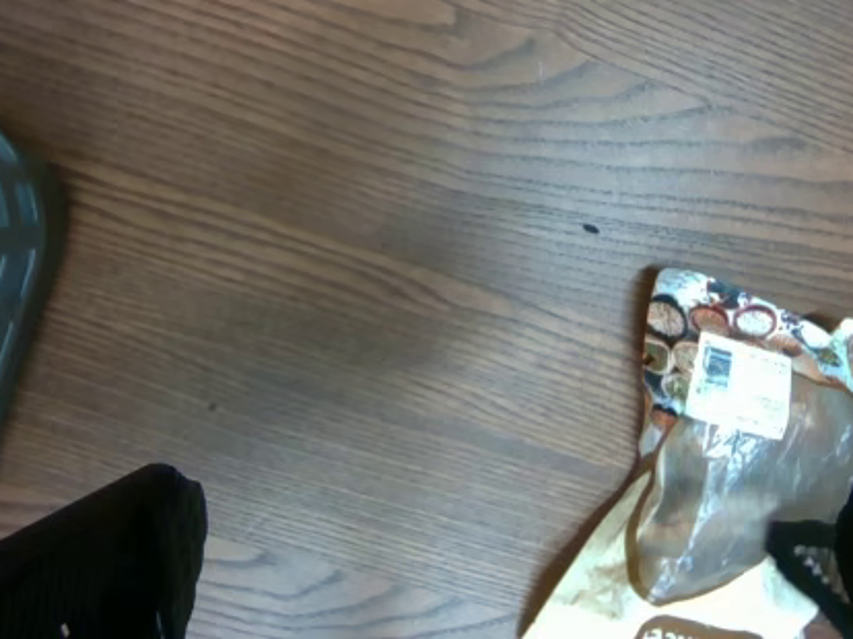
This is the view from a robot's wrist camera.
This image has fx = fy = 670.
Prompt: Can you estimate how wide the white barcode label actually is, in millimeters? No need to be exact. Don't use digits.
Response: fifty-six millimetres

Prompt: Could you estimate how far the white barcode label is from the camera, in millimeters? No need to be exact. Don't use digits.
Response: three hundred forty-six millimetres

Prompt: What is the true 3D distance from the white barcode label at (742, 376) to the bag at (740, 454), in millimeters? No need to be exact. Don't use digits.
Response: forty-one millimetres

